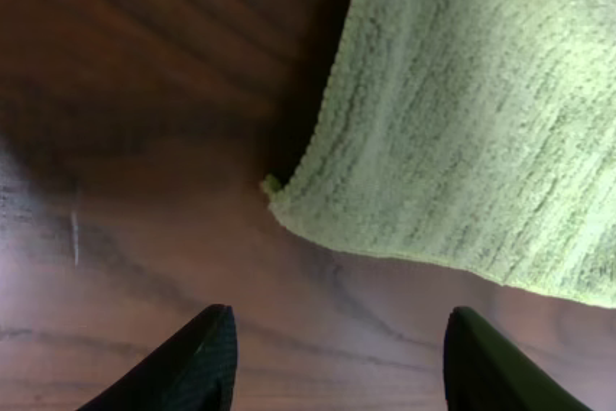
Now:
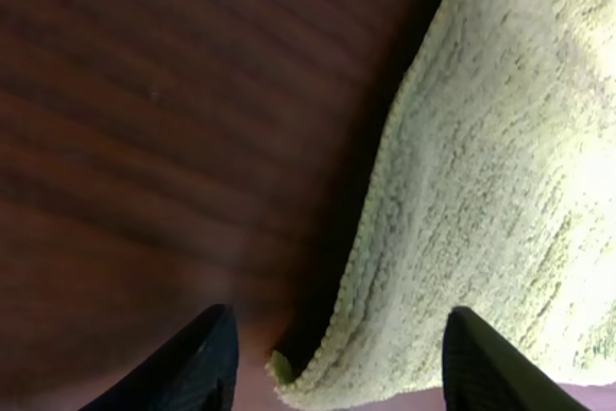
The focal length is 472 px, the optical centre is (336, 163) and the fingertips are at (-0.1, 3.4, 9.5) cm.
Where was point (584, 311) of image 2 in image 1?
[589, 226]
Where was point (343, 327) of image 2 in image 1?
[326, 138]
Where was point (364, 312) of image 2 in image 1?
[346, 123]
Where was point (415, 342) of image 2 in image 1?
[407, 203]
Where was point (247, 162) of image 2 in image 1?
out of view
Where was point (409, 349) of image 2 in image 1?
[401, 209]
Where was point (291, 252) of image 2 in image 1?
[284, 71]
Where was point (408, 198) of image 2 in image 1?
[386, 24]
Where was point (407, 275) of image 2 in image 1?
[394, 122]
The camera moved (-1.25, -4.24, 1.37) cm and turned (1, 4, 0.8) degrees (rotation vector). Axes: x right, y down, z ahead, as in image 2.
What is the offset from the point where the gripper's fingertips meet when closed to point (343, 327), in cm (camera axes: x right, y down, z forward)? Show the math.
Same point in image 1: (326, 138)
Lens distortion: small
Corrected for the turn = (326, 138) rotated by (-1, -4, -0.8) degrees = (293, 147)
Parallax in y = 147 − 327 = -180 px
Pixels from centre = 147 − 163 = -16 px
Depth = (focal length × move down − pixels from centre × move ahead) ÷ parallax = (472 × (-4.24) − (-16) × 1.37) ÷ (-180) = (-2001.28 − (-21.92)) ÷ (-180) = -1979.36 ÷ (-180) = 11.0 cm
Right of the camera = (x − centre x) × depth ÷ focal length = (343 − 336) × 11.0 ÷ 472 = 0.2 cm
Down from the camera = (y − centre y) × depth ÷ focal length = (327 − 163) × 11.0 ÷ 472 = 3.8 cm
From the fingertips = (right, down, depth) − fingertips = (0.2, 3.8, 11.0) − (-0.1, 3.4, 9.5) = (0.3, 0.4, 1.5) cm
Would closing now pinch that exact spot? maybe
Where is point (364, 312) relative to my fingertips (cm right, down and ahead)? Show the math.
Same point in image 1: (346, 123)
Lens distortion: small
Corrected for the turn = (346, 123) rotated by (-1, -4, -0.8) degrees = (313, 131)
Parallax in y = 131 − 312 = -181 px
Pixels from centre = 131 − 163 = -32 px
Depth = (focal length × move down − pixels from centre × move ahead) ÷ parallax = (472 × (-4.24) − (-32) × 1.37) ÷ (-181) = (-2001.28 − (-43.84)) ÷ (-181) = -1957.44 ÷ (-181) = 10.8 cm
Right of the camera = (x − centre x) × depth ÷ focal length = (364 − 336) × 10.8 ÷ 472 = 0.6 cm
Down from the camera = (y − centre y) × depth ÷ focal length = (312 − 163) × 10.8 ÷ 472 = 3.4 cm
From the fingertips = (right, down, depth) − fingertips = (0.6, 3.4, 10.8) − (-0.1, 3.4, 9.5) = (0.7, 0.0, 1.3) cm
Would closing now pinch that exact spot? maybe
